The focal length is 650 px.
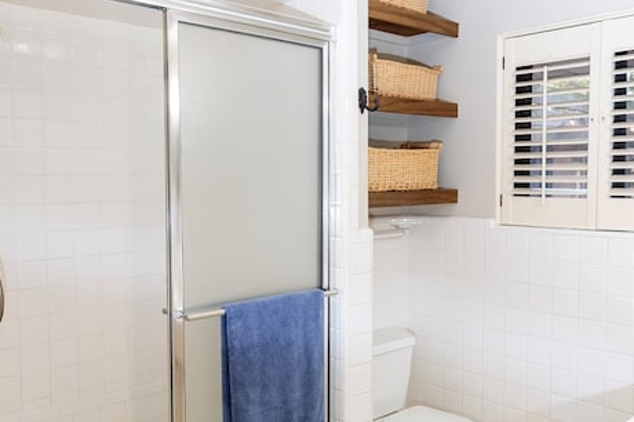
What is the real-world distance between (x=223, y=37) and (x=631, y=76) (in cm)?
152

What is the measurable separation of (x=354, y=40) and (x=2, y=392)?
72.0 inches

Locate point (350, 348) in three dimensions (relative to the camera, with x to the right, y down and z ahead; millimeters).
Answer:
(121, 490, 2290)

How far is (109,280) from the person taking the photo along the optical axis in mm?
2678

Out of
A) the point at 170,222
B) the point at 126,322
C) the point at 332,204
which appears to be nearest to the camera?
the point at 170,222

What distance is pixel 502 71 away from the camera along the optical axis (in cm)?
281

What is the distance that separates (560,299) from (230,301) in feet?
4.63

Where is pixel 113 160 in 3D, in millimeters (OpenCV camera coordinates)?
(-836, -206, 2681)

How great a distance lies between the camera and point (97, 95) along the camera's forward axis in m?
2.63

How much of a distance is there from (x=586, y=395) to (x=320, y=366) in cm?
113

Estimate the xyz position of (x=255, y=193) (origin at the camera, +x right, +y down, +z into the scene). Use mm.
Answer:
(-195, -54, 2070)

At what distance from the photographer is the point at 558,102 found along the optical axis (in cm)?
264

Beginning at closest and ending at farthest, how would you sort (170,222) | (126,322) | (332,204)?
1. (170,222)
2. (332,204)
3. (126,322)

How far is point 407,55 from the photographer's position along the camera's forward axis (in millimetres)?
3189

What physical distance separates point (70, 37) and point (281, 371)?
1531mm

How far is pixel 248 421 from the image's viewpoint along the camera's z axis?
6.44 ft

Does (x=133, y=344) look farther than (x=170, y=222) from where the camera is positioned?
Yes

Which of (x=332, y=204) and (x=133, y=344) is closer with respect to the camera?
(x=332, y=204)

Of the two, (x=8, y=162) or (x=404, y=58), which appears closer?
(x=8, y=162)

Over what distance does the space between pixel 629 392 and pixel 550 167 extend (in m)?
0.93

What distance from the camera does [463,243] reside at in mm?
2964

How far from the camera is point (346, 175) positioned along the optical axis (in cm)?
225

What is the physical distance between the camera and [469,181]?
2.94m
